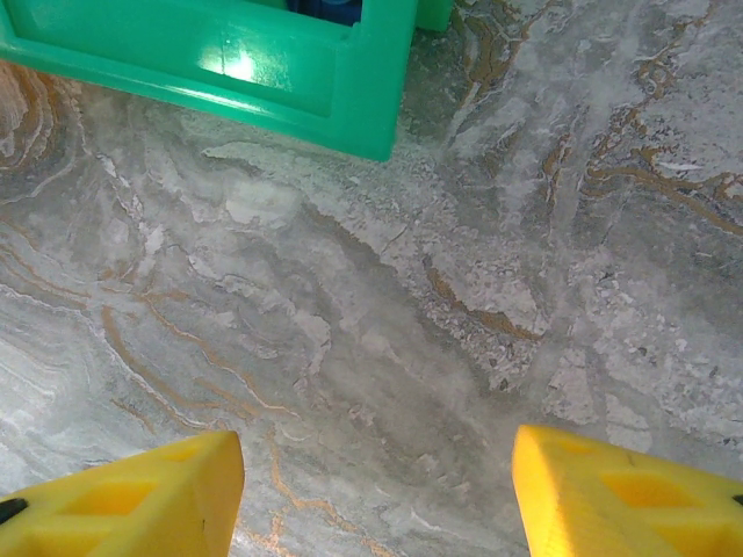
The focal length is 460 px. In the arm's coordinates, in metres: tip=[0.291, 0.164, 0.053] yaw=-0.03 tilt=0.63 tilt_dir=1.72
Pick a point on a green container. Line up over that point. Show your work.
Green container: at (257, 63)
Going straight down, the gripper lands at: (394, 425)
Offset right in the picture ≈ -0.027 m
Offset up in the picture ≈ 0.089 m
Picture right, in the arm's axes = (cos(yaw), sin(yaw)) = (cos(-0.03), sin(-0.03)) = (1.000, -0.030)
Picture up, in the arm's axes = (-sin(yaw), cos(yaw)) = (0.030, 1.000)
Move = offset right × picture right + offset up × picture up = -0.027 × (1.000, -0.030) + 0.089 × (0.030, 1.000) = (-0.024, 0.090) m
New position = tip + move = (0.291, 0.164) + (-0.024, 0.090) = (0.267, 0.254) m
Distance to move = √((-0.024)² + 0.090²) = 0.093 m
Lined up before the move (within 0.02 m)? 0.093 ≥ 0.02, so no
